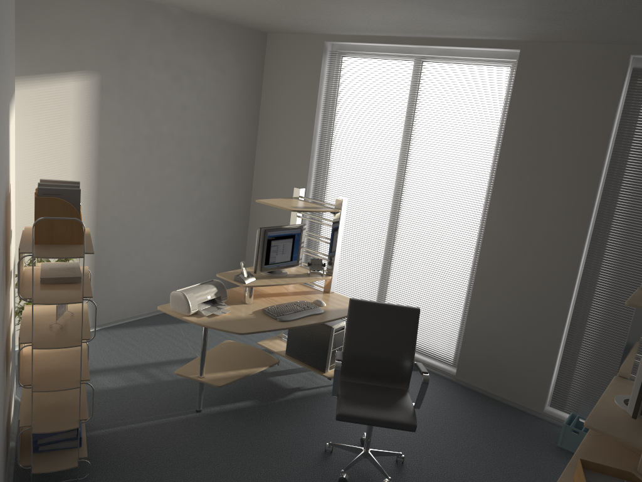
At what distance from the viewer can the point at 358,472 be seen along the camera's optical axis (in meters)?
3.65

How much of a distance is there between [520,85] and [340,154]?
1.91 meters

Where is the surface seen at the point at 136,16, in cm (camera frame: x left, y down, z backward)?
(160, -195, -481)

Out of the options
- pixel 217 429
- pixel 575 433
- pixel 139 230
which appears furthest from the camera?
pixel 139 230

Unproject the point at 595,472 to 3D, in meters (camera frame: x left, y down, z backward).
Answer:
(-1.27, 1.07, -2.58)

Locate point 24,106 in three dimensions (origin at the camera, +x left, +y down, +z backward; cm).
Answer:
(228, -103, -427)

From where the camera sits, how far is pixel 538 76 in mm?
4400

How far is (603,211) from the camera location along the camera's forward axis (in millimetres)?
4285

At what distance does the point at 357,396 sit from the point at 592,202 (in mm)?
2368

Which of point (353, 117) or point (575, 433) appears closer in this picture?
point (575, 433)

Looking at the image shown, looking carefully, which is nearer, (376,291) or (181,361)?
(181,361)

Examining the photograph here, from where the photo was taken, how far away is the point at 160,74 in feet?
16.8

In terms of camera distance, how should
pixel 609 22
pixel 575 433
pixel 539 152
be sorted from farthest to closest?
pixel 539 152 → pixel 575 433 → pixel 609 22

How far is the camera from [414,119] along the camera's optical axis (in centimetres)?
516

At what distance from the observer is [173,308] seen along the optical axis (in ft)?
13.1

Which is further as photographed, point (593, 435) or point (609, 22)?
point (609, 22)

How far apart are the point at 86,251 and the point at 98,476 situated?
138 cm

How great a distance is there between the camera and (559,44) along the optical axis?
169 inches

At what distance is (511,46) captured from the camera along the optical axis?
177 inches

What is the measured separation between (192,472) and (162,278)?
2.66 meters

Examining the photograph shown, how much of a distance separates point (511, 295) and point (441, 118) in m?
1.72

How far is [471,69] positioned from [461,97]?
0.25 metres

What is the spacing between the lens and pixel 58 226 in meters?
3.01
